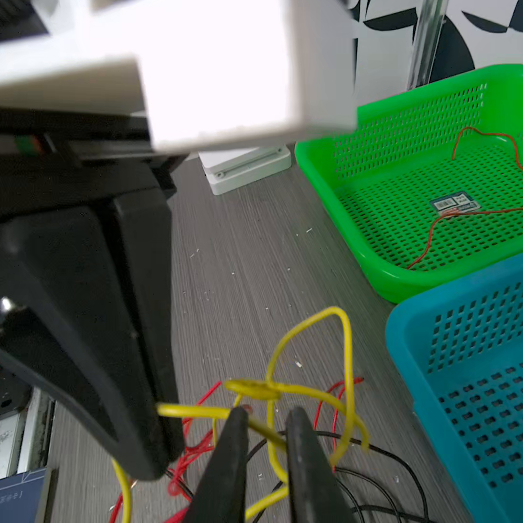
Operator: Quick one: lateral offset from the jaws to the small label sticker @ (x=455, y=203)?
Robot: Right: 24.0cm.
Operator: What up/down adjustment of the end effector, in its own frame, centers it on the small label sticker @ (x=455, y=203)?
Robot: Down: 6.7cm.
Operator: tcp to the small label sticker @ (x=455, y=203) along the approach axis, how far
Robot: Approximately 34.3cm.
